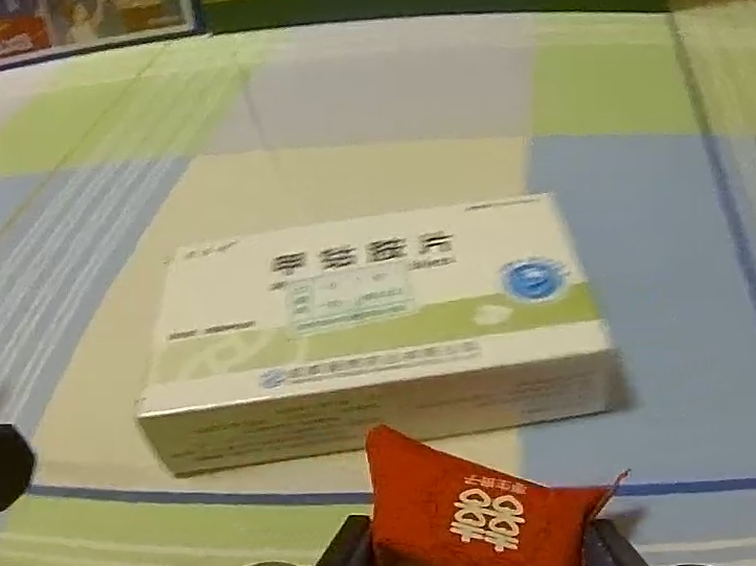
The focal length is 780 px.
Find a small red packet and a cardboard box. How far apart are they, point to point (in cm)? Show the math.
Small red packet: at (483, 539), depth ~ 13.6 cm
Cardboard box: at (437, 322), depth ~ 20.3 cm
Gap across the image ~ 4.2 cm
Depth gap = 20.3 - 13.6 = 6.7 cm
Total distance = sqrt(gap across the image**2 + depth gap**2) = sqrt(4.2**2 + 6.7**2) = 7.9 cm
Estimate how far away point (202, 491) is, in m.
0.200
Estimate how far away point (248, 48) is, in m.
0.407
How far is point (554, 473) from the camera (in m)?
0.199
